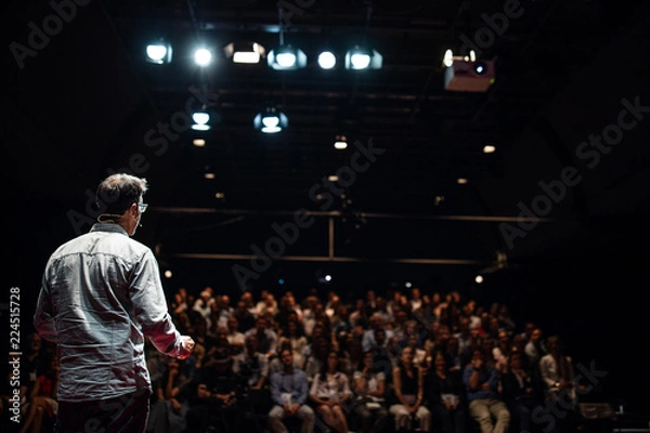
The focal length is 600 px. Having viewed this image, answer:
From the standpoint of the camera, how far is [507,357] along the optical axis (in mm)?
7055

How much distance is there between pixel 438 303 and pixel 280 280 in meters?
4.66

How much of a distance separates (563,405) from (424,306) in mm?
2982

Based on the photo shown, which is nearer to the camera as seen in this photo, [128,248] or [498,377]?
[128,248]

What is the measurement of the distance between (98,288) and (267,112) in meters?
5.65

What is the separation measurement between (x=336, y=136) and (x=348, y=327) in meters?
3.09

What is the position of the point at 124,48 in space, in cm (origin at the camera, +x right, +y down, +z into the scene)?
(-224, -188, 673)

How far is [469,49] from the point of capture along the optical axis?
20.5 feet

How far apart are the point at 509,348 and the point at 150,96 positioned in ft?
18.5

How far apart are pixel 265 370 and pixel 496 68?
4.36 meters

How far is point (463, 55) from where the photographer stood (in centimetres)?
620

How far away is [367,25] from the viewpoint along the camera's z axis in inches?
247

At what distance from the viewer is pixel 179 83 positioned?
26.3 ft

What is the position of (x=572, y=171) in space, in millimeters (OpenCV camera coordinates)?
(3380, -614, 8250)

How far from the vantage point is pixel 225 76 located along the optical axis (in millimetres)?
7855

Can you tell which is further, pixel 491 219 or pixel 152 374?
pixel 491 219

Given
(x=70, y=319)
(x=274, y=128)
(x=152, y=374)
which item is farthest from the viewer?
(x=274, y=128)

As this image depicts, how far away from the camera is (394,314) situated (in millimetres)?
8391

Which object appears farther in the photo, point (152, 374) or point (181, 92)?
point (181, 92)

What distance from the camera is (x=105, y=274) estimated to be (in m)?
1.78

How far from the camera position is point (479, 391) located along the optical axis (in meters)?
6.48

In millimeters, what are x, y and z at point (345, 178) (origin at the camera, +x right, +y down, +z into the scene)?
(398, -764, 12008)

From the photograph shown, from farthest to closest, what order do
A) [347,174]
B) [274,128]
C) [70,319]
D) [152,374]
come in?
[347,174] > [274,128] > [152,374] > [70,319]
